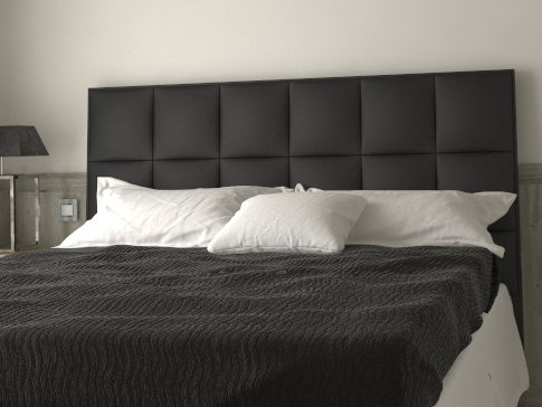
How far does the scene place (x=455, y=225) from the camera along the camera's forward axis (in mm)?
4428

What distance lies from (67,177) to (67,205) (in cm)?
16

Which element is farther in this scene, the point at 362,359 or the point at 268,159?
the point at 268,159

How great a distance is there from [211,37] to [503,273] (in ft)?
6.79

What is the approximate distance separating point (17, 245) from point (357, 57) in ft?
7.23

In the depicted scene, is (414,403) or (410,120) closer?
(414,403)

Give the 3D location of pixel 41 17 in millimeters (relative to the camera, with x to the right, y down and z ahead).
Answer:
(-1357, -1108, 5820)

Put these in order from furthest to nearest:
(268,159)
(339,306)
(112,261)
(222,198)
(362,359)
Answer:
(268,159), (222,198), (112,261), (339,306), (362,359)

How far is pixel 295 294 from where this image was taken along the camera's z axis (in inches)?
119

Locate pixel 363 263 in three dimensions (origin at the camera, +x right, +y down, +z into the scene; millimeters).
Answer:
(349, 222, 3680)

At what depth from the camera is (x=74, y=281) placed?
3.54m

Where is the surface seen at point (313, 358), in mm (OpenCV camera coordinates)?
(103, 367, 2376)

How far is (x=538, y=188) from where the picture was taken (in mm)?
4992

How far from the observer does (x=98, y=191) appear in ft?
18.1

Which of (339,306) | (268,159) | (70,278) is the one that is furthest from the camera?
(268,159)

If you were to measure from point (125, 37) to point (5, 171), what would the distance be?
1.10m

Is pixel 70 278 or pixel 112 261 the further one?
pixel 112 261

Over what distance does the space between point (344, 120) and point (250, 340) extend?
9.38 ft

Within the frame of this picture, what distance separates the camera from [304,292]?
309 cm

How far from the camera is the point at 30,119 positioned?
5875 millimetres

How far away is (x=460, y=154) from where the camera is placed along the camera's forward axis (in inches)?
196

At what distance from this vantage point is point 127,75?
18.6ft

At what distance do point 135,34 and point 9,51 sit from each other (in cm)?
83
